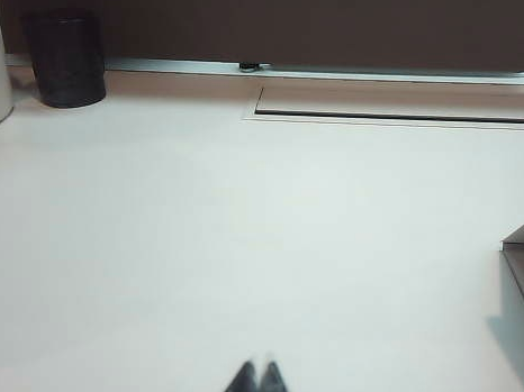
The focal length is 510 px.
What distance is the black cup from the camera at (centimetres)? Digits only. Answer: 55.8
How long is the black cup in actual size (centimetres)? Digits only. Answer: 10.8
